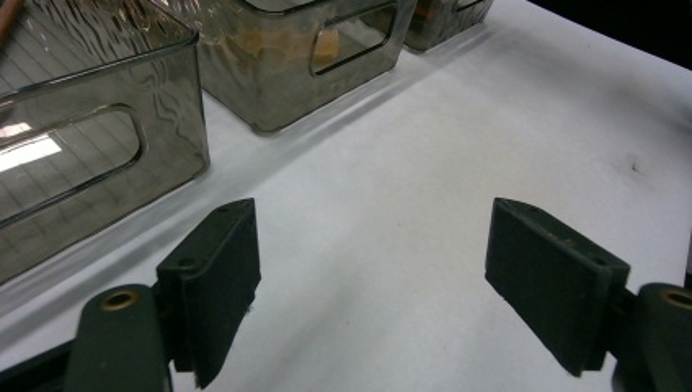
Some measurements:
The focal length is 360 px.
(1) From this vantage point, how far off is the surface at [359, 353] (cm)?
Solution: 15.0 centimeters
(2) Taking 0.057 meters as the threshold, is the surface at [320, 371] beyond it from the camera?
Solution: yes
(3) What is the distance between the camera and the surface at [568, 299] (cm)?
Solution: 7.3 centimeters
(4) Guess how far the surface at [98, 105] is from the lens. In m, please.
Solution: 0.122 meters
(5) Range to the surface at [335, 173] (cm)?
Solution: 21.2 centimeters
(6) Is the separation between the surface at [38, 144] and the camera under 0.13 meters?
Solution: no
